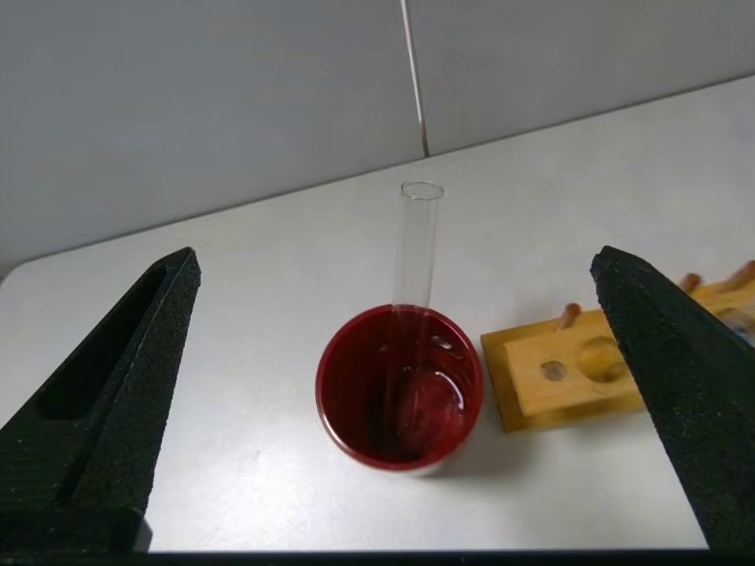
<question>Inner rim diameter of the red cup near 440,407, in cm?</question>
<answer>~7.6 centimeters</answer>
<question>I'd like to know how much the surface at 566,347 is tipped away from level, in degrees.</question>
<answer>~5 degrees</answer>
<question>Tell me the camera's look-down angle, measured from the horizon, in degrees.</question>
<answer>~64 degrees</answer>
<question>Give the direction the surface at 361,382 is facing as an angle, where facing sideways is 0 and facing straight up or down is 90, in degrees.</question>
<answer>~8 degrees</answer>
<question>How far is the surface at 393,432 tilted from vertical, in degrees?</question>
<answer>~77 degrees</answer>
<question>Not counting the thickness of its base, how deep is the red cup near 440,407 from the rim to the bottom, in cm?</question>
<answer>~8.7 centimeters</answer>
